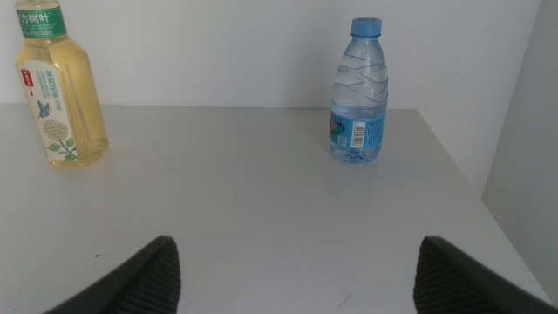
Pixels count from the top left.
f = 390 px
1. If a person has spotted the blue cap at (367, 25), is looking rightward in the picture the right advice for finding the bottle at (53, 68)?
no
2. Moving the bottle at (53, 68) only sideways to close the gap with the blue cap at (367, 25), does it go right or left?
right
